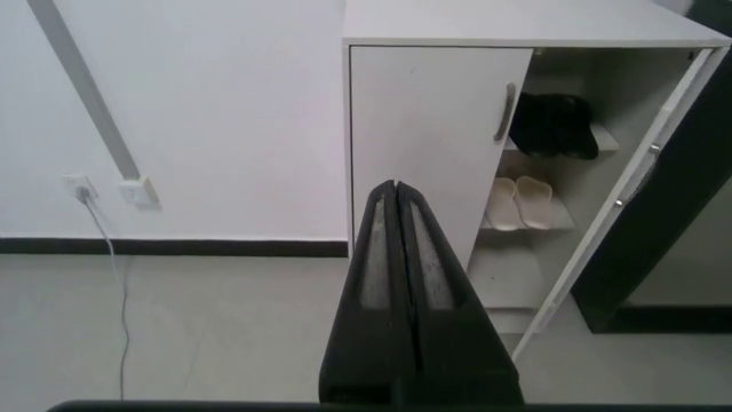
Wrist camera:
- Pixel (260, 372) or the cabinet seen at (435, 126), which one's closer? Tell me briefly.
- The cabinet seen at (435, 126), I think.
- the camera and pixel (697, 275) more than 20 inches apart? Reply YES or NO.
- YES
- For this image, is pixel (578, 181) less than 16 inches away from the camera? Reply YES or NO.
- NO
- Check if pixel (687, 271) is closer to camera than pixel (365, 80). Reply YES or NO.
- NO
